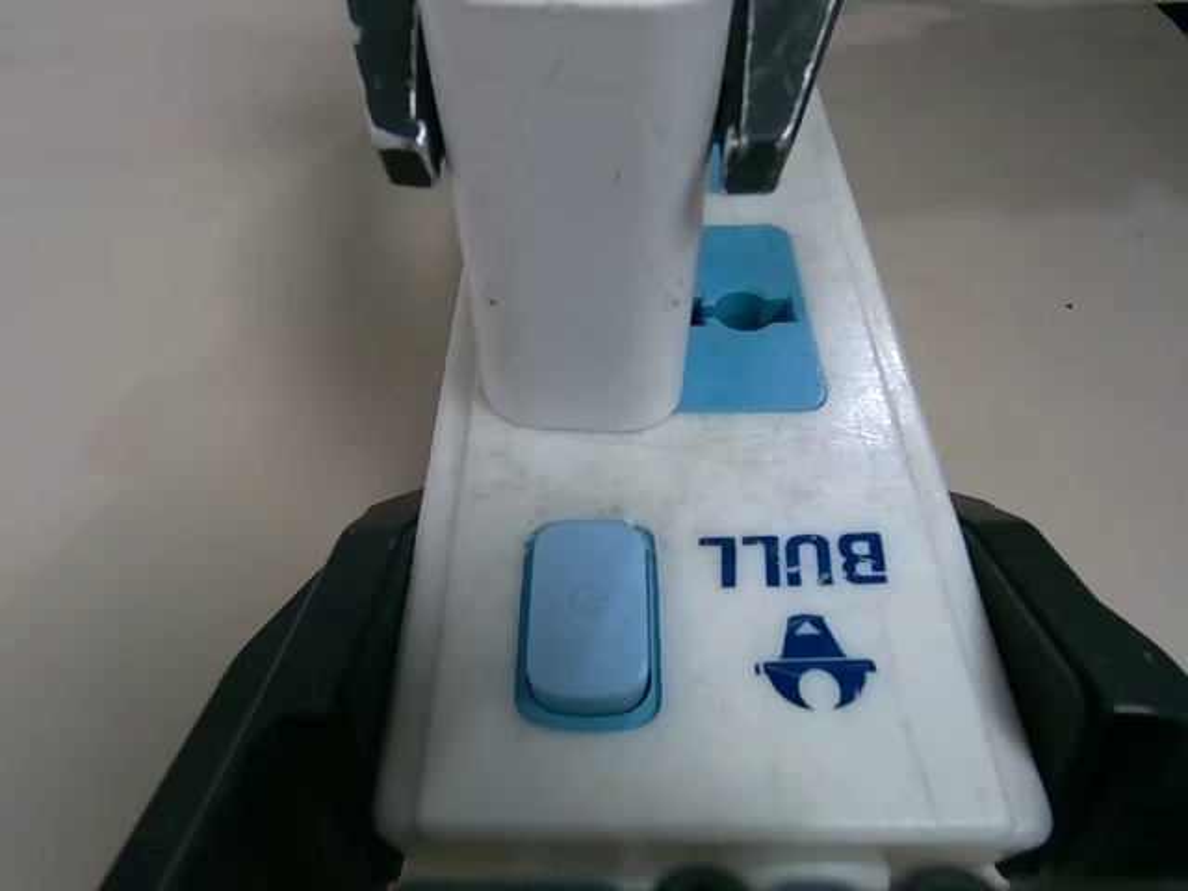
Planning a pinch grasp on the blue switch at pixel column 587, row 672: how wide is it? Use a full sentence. Measured across, the blue switch at pixel column 587, row 672 comes to 0.013 meters.
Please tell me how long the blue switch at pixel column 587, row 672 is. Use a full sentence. The longest visible dimension of the blue switch at pixel column 587, row 672 is 0.020 meters.
